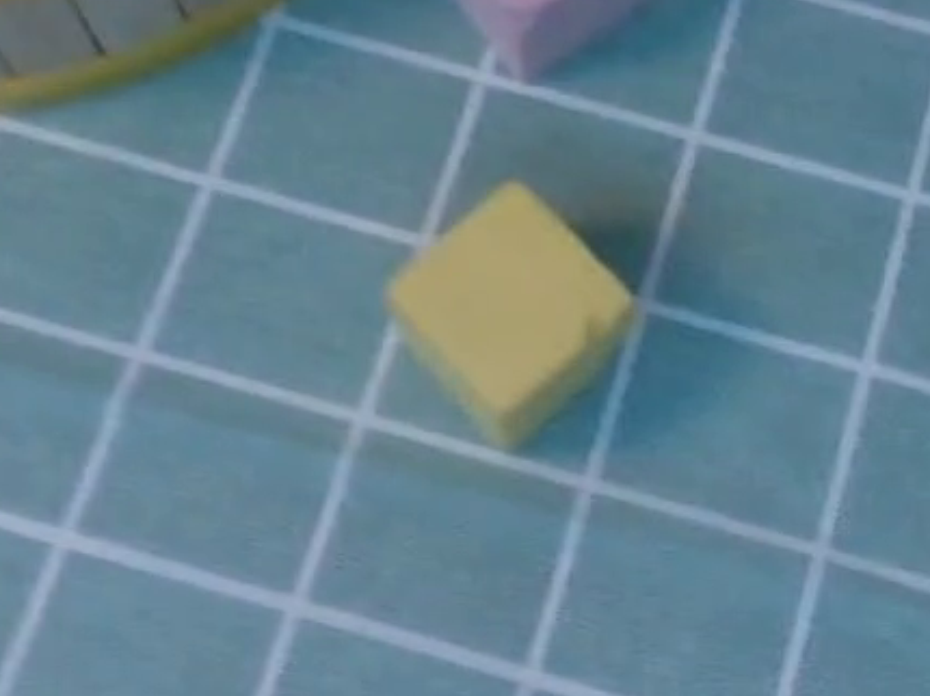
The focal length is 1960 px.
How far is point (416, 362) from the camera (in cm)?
40.7
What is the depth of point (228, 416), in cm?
40.3
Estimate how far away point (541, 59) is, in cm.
42.5
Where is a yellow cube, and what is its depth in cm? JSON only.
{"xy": [513, 308], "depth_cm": 37.4}
